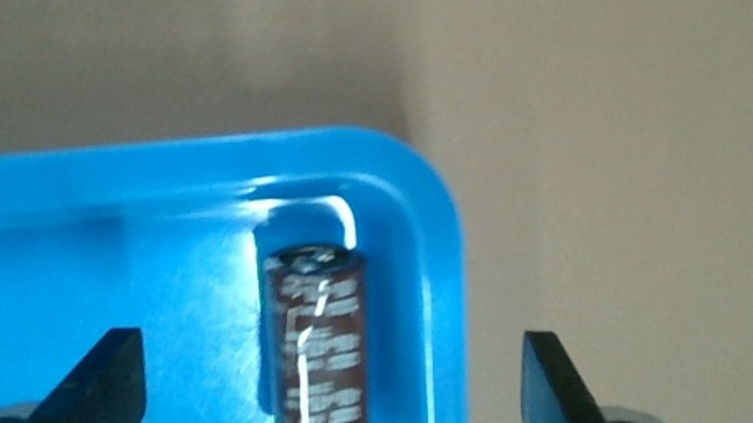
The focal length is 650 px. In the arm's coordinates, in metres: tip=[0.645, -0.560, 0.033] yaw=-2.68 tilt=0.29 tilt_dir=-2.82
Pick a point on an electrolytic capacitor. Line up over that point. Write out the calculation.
Electrolytic capacitor: at (320, 359)
Spot straight below the gripper: (325, 349)
Error right in the picture: about -0.001 m
Error up in the picture: about -0.003 m
Picture right, in the arm's axes = (cos(yaw), sin(yaw)) = (cos(-2.68), sin(-2.68)) = (-0.895, -0.445)
Picture up, in the arm's axes = (-sin(yaw), cos(yaw)) = (0.445, -0.895)
Move = error right * picture right + error up * picture up = -0.001 * (-0.895, -0.445) + (-0.003) * (0.445, -0.895) = (0.000, 0.003) m
Target = tip + move = (0.645, -0.560) + (0.000, 0.003) = (0.645, -0.557) m
Distance to move = sqrt(0.000^2 + 0.003^2) = 0.003 m
Lined up before the move (within 0.02 m)? 0.003 < 0.02, so yes
